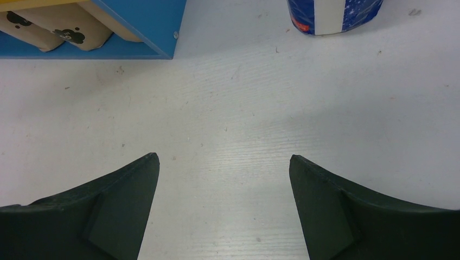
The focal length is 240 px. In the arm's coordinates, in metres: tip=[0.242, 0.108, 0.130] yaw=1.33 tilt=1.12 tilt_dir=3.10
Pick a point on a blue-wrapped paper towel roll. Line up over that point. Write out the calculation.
Blue-wrapped paper towel roll: pixel (321, 17)
Going straight down, the gripper lands at: (267, 167)
Error right in the image: about 0.070 m
Error up in the image: about 0.151 m
Image right, in the arm's axes = (cos(yaw), sin(yaw)) = (cos(1.33), sin(1.33)) = (0.238, 0.971)
Image up, in the arm's axes = (-sin(yaw), cos(yaw)) = (-0.971, 0.238)
Move = error right * image right + error up * image up = 0.070 * (0.238, 0.971) + 0.151 * (-0.971, 0.238) = (-0.130, 0.104) m
Goal = tip + move = (0.242, 0.108) + (-0.130, 0.104) = (0.112, 0.212) m
Length of the move = sqrt((-0.130)^2 + 0.104^2) = 0.166 m
Lined up already (within 0.02 m)? 0.166 >= 0.02, so no
